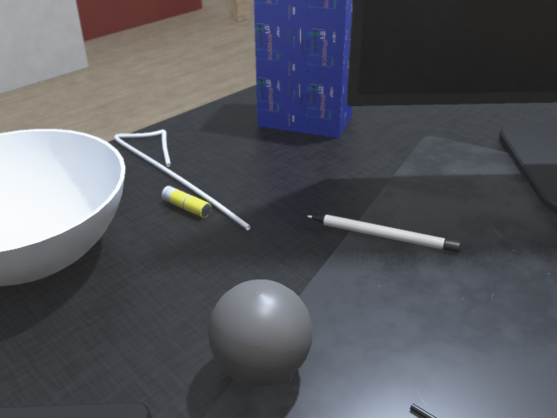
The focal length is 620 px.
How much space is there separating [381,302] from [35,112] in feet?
7.208

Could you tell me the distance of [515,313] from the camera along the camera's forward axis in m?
0.453

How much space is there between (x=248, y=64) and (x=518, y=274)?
238.0 cm

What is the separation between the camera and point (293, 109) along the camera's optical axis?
0.681 m

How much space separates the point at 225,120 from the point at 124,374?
1.249ft

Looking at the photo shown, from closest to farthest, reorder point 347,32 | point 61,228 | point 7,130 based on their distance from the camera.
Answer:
point 61,228, point 347,32, point 7,130

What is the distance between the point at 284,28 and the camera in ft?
2.077

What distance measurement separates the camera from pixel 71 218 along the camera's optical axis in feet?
1.800

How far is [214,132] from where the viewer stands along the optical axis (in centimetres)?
69.8

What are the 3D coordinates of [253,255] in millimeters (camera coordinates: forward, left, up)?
(514, 21, -39)

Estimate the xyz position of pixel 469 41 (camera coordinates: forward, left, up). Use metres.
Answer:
(0.541, -0.166, 0.145)

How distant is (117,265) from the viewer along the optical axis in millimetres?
504

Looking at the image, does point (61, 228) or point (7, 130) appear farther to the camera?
point (7, 130)

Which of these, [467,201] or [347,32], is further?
[347,32]

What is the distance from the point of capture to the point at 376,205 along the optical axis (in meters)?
0.571

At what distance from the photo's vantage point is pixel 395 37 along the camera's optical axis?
538 millimetres

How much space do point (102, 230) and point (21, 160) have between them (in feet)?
0.482
